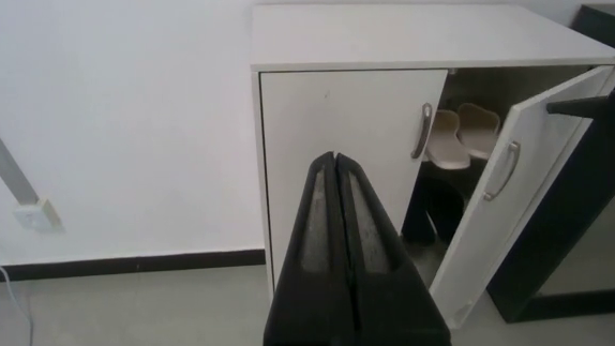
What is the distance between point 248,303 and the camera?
3.220 feet

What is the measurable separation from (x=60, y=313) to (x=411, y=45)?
1092 mm

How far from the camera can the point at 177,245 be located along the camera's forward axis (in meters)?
0.99

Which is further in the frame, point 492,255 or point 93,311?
point 93,311

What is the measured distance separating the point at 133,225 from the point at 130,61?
1.484 ft

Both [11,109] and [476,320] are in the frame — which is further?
[476,320]

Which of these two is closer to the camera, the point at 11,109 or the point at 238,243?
the point at 11,109

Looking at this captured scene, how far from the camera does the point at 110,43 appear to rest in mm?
639

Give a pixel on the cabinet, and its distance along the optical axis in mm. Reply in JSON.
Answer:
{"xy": [339, 122], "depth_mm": 466}

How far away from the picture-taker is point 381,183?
0.55 metres

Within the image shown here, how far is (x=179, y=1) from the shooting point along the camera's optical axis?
61.1cm

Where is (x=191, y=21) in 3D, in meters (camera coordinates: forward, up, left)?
(0.634, 0.271, 0.209)

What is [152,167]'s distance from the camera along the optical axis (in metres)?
0.82

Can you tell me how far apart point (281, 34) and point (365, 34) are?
119mm

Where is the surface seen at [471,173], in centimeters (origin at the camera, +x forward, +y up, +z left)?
(82.2, 0.0, -38.5)

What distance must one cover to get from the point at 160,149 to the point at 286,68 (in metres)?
0.49

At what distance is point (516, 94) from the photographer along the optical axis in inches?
26.22

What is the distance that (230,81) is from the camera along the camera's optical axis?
0.71 m
